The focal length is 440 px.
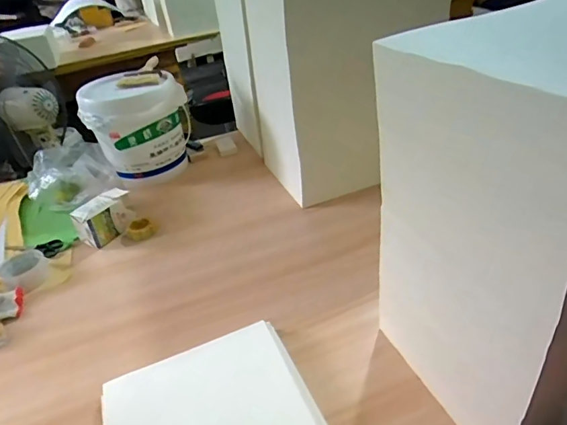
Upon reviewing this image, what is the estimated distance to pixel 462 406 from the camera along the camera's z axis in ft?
1.716

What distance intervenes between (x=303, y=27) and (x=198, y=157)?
0.602 meters

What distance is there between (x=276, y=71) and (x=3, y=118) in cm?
85.2

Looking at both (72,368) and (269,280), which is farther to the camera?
(269,280)

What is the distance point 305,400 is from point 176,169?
78.0 cm

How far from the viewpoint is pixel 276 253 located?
2.975 ft

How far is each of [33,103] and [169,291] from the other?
759 mm

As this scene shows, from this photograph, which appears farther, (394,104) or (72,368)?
(72,368)

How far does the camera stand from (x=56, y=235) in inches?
39.98

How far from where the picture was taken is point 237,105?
1.312 metres

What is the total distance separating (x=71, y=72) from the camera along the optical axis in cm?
217.2

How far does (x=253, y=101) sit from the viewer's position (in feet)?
3.817

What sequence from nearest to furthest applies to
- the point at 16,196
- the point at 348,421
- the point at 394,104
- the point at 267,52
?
the point at 394,104
the point at 348,421
the point at 267,52
the point at 16,196

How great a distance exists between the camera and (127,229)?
993 millimetres

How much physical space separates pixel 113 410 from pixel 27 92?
0.978m

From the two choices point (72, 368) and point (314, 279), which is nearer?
point (72, 368)

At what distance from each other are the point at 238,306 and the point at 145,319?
0.169 m

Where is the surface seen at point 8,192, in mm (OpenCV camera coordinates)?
(-715, -52, 1138)

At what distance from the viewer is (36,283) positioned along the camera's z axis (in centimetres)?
88.7

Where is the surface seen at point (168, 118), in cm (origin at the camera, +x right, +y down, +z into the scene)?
(-29.5, -24.2, 112.2)

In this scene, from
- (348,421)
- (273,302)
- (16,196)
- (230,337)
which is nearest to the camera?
(348,421)

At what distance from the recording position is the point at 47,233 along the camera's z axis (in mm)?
1029

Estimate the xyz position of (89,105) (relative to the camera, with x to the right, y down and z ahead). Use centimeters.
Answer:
(-46.5, -25.5, 104.7)
